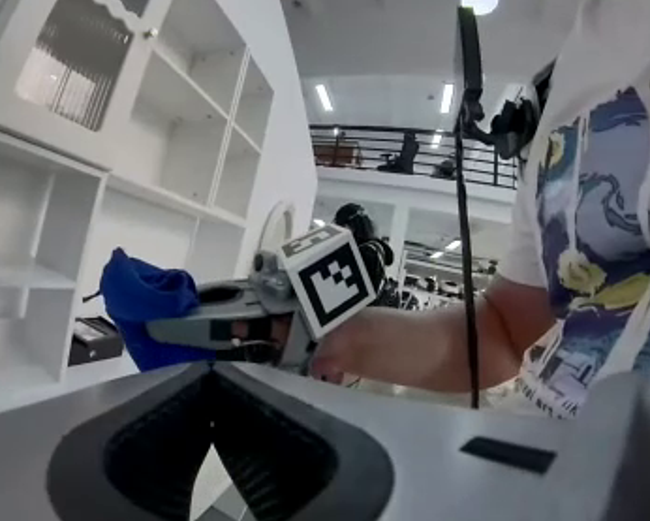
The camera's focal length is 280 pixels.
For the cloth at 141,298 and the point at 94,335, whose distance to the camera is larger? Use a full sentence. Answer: Checking the cloth at 141,298 against the point at 94,335, the farther from the camera turns out to be the point at 94,335.
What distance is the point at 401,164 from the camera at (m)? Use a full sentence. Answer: The camera is separated from the point at 401,164 by 4.797 meters.
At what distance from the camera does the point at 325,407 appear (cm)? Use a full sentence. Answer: The camera sees the point at 325,407 at a depth of 8.2 centimeters.
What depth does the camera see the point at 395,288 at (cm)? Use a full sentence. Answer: The camera is separated from the point at 395,288 by 172.6 centimeters.
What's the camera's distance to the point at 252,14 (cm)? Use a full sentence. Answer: The camera sees the point at 252,14 at a depth of 116.3 centimeters.
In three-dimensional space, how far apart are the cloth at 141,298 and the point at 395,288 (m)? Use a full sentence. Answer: A string stretched from the cloth at 141,298 to the point at 395,288 would measure 1.648 meters.
